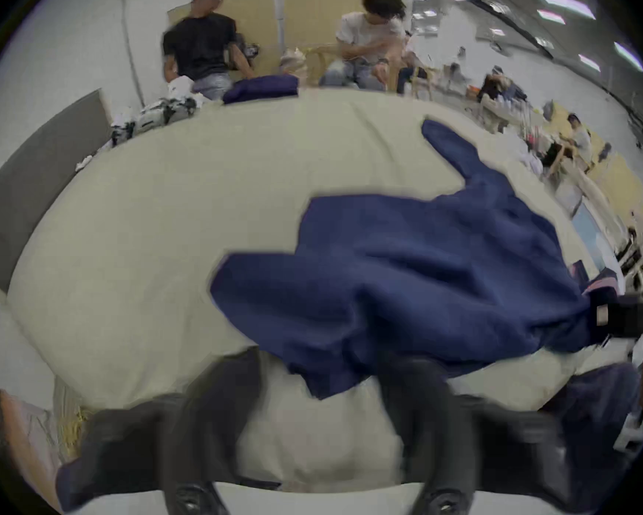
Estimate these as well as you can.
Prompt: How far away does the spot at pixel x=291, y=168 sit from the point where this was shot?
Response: The camera is 0.306 m from the spot at pixel x=291, y=168.

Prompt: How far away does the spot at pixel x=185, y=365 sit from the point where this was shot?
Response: The camera is 0.144 m from the spot at pixel x=185, y=365.

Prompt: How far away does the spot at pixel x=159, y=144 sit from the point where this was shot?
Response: The camera is 0.447 m from the spot at pixel x=159, y=144.

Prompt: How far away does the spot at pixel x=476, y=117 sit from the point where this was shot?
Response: The camera is 2.883 m from the spot at pixel x=476, y=117.

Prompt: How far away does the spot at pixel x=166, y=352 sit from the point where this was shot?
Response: The camera is 0.148 m from the spot at pixel x=166, y=352.

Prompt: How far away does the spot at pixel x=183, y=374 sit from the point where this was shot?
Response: The camera is 0.138 m from the spot at pixel x=183, y=374.

